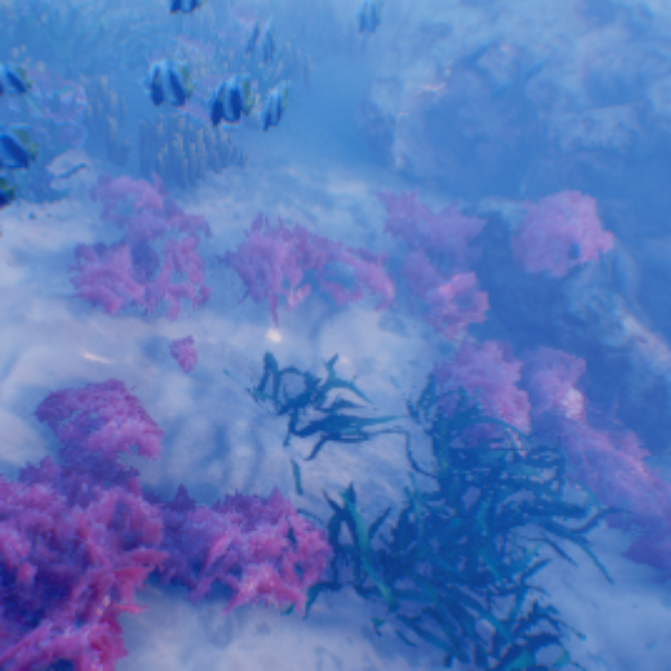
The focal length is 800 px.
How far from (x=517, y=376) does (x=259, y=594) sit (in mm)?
4807

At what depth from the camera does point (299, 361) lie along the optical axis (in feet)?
33.5

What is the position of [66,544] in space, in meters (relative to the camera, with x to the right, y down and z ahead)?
(-2.22, 1.72, 6.20)

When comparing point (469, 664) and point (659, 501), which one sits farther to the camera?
point (659, 501)

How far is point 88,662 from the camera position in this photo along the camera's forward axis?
17.4ft

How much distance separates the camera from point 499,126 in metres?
14.1

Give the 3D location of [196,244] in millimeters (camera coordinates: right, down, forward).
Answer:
(-1905, -1169, 10696)

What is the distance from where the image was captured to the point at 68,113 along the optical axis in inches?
473

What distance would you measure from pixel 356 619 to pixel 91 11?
12480mm

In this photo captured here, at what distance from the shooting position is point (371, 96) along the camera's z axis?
14417 millimetres

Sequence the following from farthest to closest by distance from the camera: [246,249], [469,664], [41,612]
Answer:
[246,249] > [469,664] > [41,612]

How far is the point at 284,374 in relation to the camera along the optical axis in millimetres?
10002

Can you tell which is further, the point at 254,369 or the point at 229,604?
the point at 254,369

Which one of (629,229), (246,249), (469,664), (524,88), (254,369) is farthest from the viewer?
(524,88)

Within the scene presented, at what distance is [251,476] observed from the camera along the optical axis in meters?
8.48

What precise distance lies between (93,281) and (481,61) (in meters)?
7.85

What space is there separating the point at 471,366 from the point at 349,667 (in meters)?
4.71

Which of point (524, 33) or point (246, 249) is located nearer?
point (246, 249)

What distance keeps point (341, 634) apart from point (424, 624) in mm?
968

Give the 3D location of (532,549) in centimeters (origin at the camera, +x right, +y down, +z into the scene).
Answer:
(210, 239, 889)

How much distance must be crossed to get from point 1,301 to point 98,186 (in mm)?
3293

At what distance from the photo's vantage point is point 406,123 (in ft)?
46.8

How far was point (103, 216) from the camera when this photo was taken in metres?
11.3
